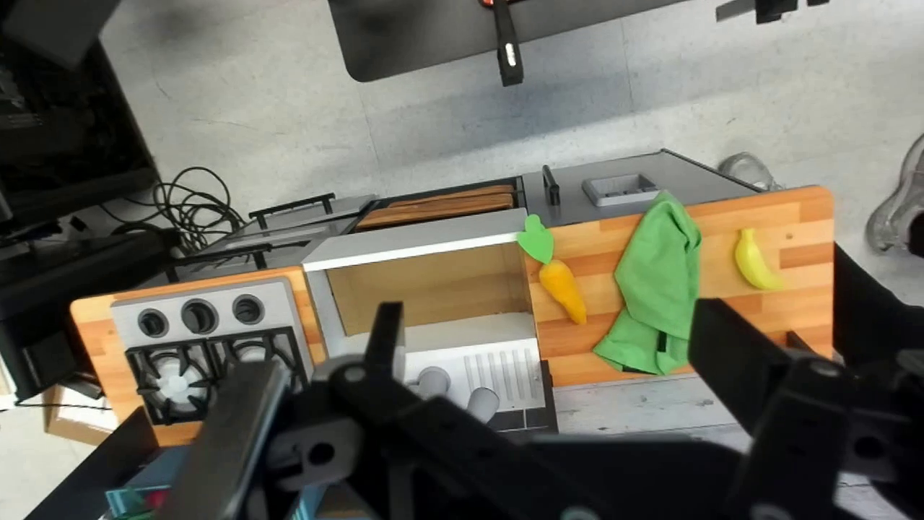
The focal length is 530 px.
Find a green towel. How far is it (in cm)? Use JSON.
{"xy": [659, 282], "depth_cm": 72.8}
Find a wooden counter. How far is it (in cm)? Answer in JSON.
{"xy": [801, 224], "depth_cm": 69.1}
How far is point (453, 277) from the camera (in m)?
0.888
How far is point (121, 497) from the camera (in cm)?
77.1
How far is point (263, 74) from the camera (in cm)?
133.3
